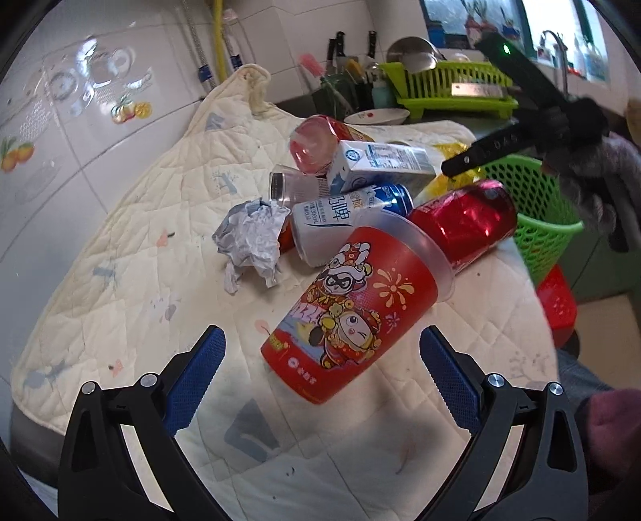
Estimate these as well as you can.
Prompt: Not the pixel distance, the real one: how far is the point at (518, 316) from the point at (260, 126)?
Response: approximately 57.8 centimeters

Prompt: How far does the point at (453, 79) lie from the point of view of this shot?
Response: approximately 47.9 centimeters

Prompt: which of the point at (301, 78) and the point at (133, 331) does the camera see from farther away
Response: the point at (301, 78)

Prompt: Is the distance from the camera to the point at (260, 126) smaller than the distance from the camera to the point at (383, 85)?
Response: yep

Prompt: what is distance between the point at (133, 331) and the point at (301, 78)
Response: approximately 82.6 centimeters

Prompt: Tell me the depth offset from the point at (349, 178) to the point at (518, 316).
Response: approximately -7.4 centimeters

